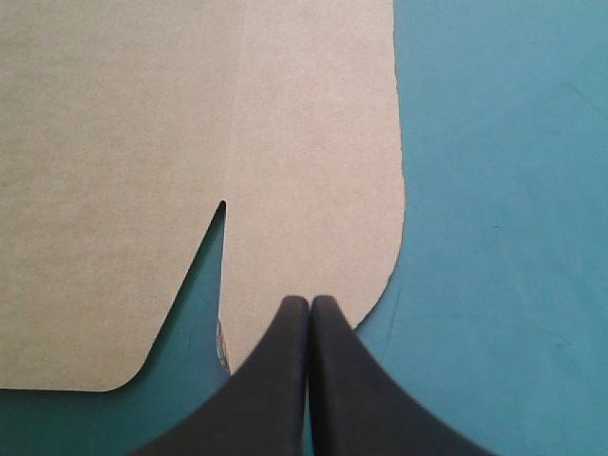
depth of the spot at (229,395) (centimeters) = 7
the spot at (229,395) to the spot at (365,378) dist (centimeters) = 2
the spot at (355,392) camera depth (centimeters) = 8
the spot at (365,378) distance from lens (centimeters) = 8
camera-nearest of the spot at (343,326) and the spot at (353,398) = spot at (353,398)
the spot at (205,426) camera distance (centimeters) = 7
